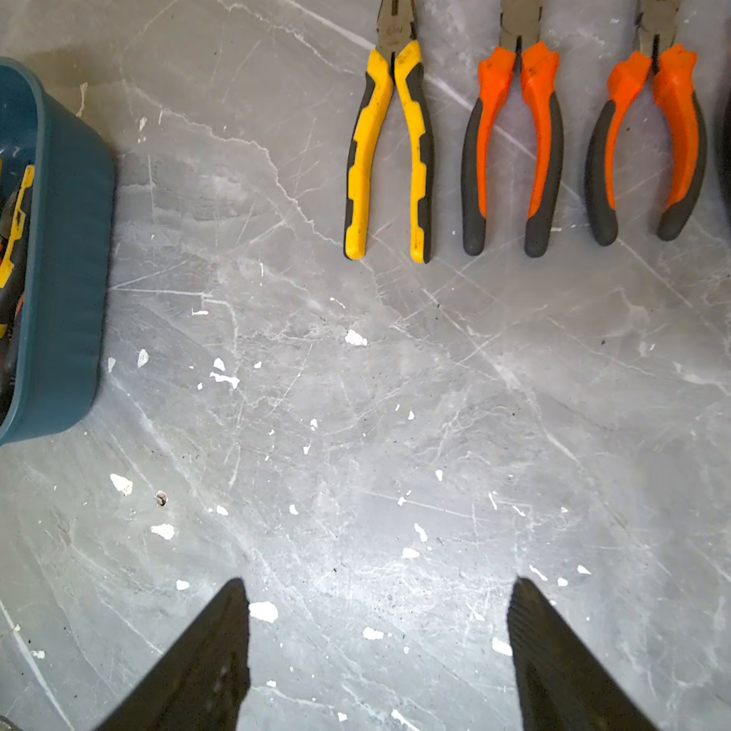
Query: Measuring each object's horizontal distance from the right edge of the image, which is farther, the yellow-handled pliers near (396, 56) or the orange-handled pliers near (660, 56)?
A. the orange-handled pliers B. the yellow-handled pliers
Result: B. the yellow-handled pliers
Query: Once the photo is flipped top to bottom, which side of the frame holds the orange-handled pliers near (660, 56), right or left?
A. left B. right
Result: B. right
